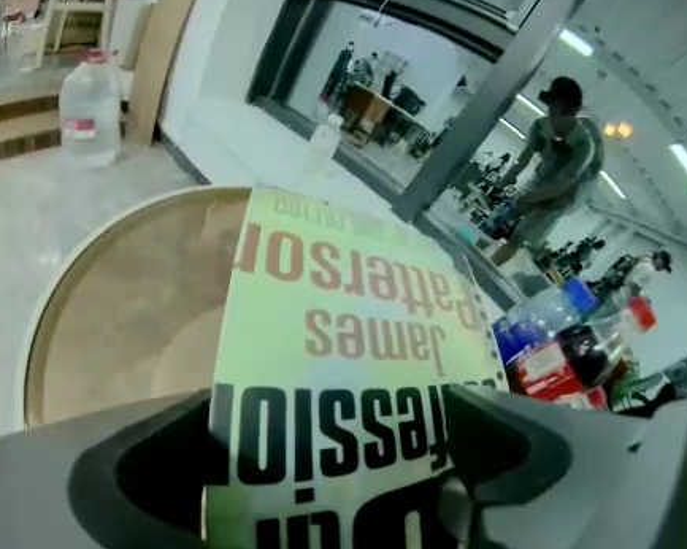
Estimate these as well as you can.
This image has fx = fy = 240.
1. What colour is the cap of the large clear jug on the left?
Red
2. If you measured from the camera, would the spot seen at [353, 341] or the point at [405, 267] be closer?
spot seen at [353, 341]
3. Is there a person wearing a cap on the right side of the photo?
Yes, a person wearing a dark cap is standing on the right.
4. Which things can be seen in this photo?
A book, plastic bottles, a large clear jug, a round tray-like object, people and gripper jaws
